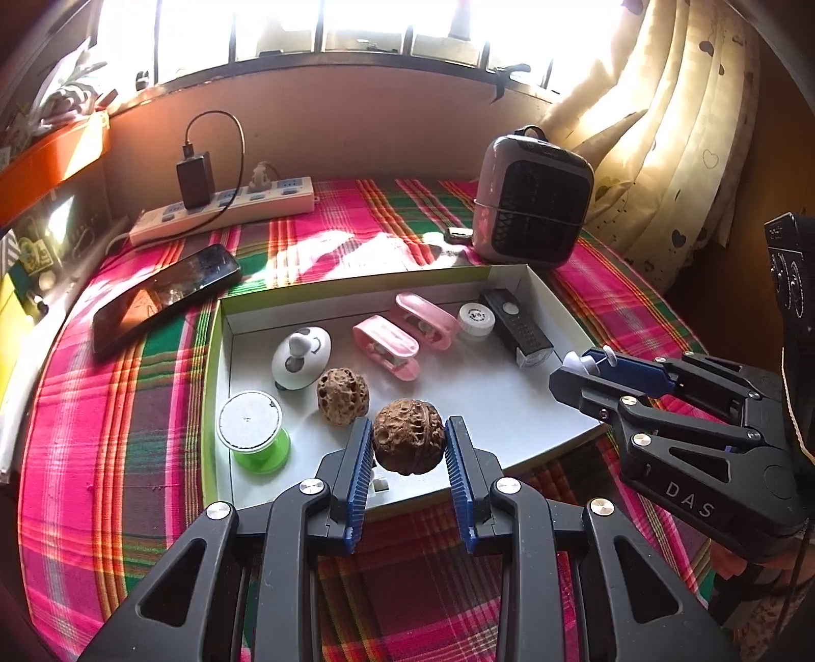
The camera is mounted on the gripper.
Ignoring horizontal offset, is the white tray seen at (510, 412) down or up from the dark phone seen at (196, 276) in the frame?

down

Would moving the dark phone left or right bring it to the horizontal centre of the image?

right

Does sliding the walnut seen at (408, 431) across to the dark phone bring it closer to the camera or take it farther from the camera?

farther

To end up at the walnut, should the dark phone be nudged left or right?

right

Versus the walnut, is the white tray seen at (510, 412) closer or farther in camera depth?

farther

